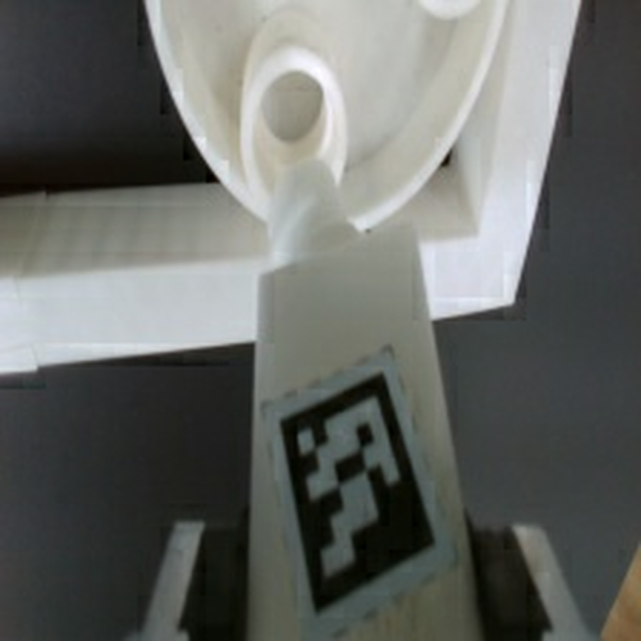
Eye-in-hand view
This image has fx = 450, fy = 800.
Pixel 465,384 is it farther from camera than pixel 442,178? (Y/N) Y
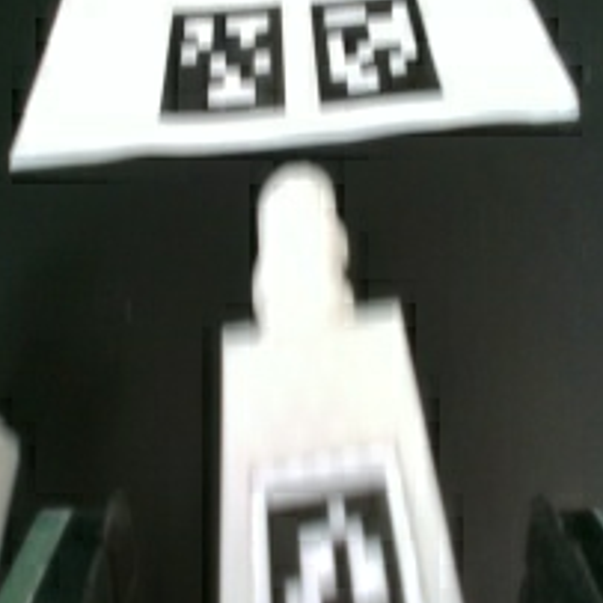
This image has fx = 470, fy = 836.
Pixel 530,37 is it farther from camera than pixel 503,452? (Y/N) Y
